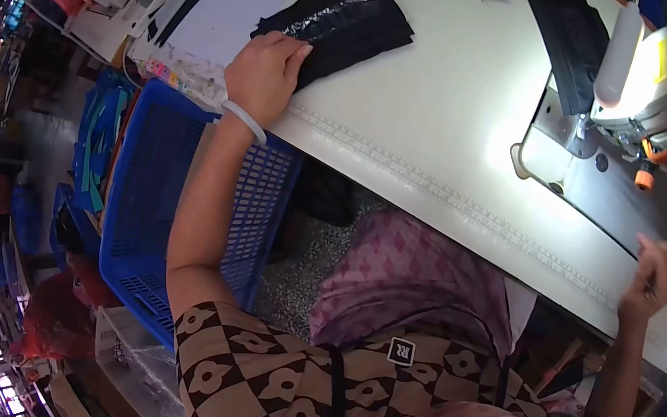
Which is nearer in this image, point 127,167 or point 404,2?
point 404,2

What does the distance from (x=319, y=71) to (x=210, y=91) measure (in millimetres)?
212

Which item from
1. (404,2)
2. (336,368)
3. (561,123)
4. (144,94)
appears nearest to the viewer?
(336,368)

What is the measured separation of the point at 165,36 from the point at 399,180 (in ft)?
1.919

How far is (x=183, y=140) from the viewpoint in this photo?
88.5 cm

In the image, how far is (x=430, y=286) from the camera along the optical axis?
0.467m

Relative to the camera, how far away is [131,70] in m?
0.646

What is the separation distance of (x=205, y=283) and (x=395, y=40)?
1.243ft

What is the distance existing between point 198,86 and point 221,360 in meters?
0.432

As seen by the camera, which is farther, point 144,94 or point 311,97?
point 144,94

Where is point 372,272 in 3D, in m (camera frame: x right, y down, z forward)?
(0.068, 0.115, 0.508)

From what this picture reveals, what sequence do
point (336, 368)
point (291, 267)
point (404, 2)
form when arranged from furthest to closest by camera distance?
1. point (291, 267)
2. point (404, 2)
3. point (336, 368)

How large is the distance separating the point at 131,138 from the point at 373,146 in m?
0.727

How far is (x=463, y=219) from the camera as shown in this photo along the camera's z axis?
0.303 metres

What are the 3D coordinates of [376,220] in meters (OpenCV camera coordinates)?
(0.084, 0.023, 0.560)

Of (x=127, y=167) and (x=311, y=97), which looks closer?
(x=311, y=97)

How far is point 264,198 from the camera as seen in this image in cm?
70.4

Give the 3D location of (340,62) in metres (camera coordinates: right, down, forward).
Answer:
(0.006, -0.180, 0.328)

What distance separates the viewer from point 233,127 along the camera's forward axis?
0.294 m

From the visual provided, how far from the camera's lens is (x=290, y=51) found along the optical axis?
0.291 meters

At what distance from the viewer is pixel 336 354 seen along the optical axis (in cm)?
25.7

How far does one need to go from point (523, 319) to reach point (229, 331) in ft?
1.741

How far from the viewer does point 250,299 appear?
2.767ft
